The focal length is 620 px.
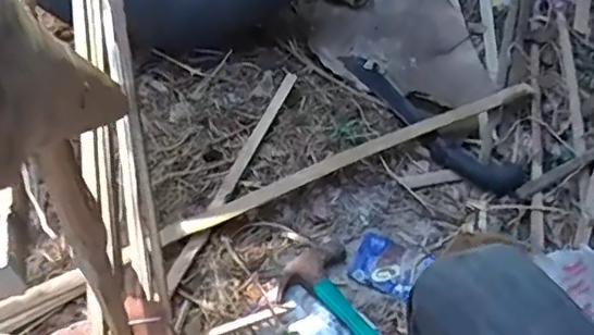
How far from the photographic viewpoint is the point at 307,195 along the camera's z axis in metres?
0.89

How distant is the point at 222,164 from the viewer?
913mm

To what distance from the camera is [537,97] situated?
0.98m

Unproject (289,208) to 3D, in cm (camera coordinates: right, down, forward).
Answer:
(-1.0, 5.8, 87.4)

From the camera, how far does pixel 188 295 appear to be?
783 mm

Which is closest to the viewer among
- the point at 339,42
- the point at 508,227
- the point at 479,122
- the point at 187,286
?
the point at 187,286

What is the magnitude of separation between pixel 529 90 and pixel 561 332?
62.1 cm

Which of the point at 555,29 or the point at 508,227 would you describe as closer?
the point at 508,227

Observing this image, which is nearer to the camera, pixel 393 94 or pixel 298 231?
pixel 298 231

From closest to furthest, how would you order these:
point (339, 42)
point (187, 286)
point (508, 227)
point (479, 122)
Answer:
point (187, 286)
point (508, 227)
point (479, 122)
point (339, 42)

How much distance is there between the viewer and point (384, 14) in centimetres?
110.9

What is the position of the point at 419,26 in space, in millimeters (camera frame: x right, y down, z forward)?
(214, -246, 1080)

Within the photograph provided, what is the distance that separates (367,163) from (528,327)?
1.693ft

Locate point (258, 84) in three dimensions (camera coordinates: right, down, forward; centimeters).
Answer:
(-6.4, -13.9, 103.0)

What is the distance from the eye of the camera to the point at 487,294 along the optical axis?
43.1cm

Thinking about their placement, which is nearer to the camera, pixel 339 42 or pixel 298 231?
pixel 298 231

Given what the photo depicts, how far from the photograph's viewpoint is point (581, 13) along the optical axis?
107.0cm

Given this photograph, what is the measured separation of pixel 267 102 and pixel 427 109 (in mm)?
257

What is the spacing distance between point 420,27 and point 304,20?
0.22m

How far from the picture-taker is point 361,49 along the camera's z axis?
108.7 cm

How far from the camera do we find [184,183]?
2.902ft

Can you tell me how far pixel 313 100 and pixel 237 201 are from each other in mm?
240

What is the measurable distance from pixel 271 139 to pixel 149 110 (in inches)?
7.93
